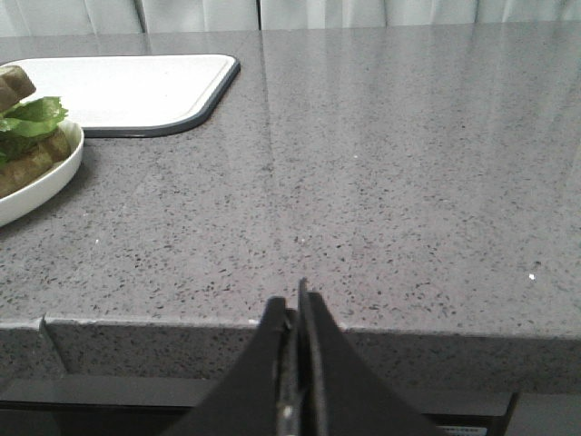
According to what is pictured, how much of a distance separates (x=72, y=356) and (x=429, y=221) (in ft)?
0.643

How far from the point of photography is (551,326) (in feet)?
0.613

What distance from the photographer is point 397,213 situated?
10.29 inches

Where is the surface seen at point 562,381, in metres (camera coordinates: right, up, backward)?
(0.118, -0.075, -0.194)

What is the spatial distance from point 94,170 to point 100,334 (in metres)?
0.160

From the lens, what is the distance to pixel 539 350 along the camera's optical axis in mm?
186

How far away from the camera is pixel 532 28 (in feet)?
2.140

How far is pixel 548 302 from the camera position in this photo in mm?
198

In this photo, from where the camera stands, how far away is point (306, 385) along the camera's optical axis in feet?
0.302

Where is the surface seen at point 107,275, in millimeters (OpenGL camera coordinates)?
(-91, -34, -226)

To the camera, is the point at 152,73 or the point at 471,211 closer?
the point at 471,211

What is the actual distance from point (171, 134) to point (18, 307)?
200 millimetres

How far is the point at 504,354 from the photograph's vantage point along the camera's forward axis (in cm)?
18.9

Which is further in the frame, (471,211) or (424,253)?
(471,211)

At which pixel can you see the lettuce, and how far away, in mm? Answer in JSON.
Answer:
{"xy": [32, 123], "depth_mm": 287}

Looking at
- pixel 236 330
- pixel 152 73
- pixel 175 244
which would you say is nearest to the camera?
pixel 236 330

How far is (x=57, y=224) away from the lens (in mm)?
268

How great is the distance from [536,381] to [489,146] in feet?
0.613
